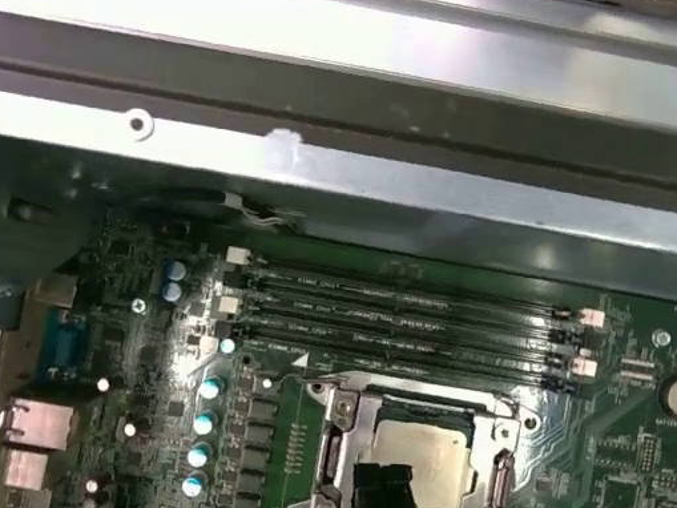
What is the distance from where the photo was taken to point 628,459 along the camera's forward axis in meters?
0.224

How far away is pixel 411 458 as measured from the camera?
21.5cm

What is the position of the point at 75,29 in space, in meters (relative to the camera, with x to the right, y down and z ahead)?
(-0.041, -0.035, 0.084)

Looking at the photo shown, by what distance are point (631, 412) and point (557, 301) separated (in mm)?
60

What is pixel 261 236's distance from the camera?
9.05 inches

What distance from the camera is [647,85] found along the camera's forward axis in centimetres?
26.3

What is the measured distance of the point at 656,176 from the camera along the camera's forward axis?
0.082m

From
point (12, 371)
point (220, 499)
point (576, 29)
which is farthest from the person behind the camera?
point (576, 29)

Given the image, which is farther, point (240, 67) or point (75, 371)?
point (75, 371)

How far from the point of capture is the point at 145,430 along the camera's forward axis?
8.80 inches

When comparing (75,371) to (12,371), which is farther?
(75,371)

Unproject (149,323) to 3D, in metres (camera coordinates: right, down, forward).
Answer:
(-0.082, 0.030, 0.228)

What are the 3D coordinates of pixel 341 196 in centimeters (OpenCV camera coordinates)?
(0.0, -0.9, 8.5)

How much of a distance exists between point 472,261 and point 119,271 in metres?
0.151

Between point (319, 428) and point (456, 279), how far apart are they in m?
0.088

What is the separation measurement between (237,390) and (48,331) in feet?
0.265

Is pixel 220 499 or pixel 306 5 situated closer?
pixel 220 499

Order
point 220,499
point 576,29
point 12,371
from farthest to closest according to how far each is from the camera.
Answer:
point 576,29 → point 220,499 → point 12,371

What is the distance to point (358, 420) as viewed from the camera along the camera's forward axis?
0.714ft

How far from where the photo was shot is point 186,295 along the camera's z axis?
0.229 metres

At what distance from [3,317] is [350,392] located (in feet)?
0.441

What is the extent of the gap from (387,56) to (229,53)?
0.645 ft

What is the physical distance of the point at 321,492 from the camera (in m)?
0.218
